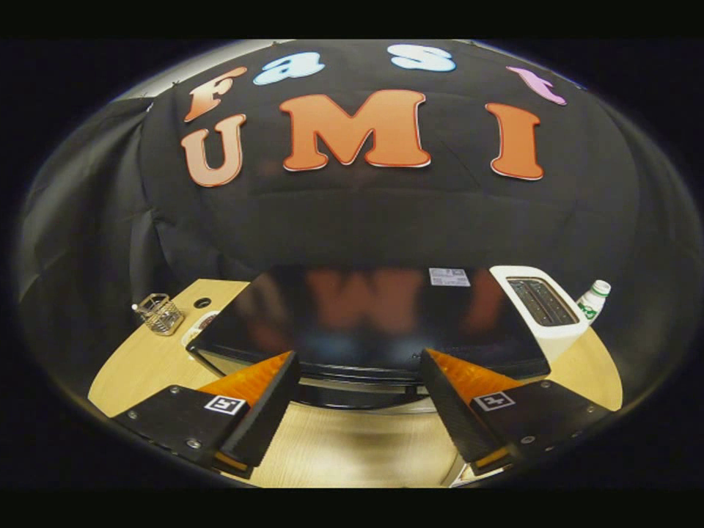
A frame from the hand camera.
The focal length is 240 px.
Looking at this photo, what's the depth of the surface at (466, 336)? (in mm) Reply in plain English. Along the camera's viewing axis, the surface at (466, 336) is 191 millimeters out.
Looking at this photo, what's the depth of the surface at (538, 174)? (in mm) Reply in plain English. Along the camera's viewing axis, the surface at (538, 174) is 412 millimeters out.
Looking at this photo, what's the depth of the surface at (271, 135)? (in mm) Reply in plain English. Along the camera's viewing axis, the surface at (271, 135) is 498 millimeters out.
Looking at this photo, what's the depth of the surface at (198, 380)? (in mm) Reply in plain English. Along the camera's viewing axis, the surface at (198, 380) is 340 millimeters out.
Looking at this photo, what's the depth of the surface at (215, 252)? (in mm) Reply in plain English. Along the camera's viewing axis, the surface at (215, 252) is 754 millimeters out.
Looking at this photo, what's the depth of the surface at (367, 232)? (in mm) Reply in plain English. Along the camera's viewing axis, the surface at (367, 232) is 590 millimeters out.
I'd like the distance from the camera to the surface at (532, 171). (in mm) Reply in plain English. Looking through the camera, the surface at (532, 171) is about 415 millimeters away.
Next, the distance between the surface at (466, 336) and the surface at (538, 174). (in mm) Reply in plain English. As the crow flies, the surface at (466, 336) to the surface at (538, 174) is 524 millimeters.
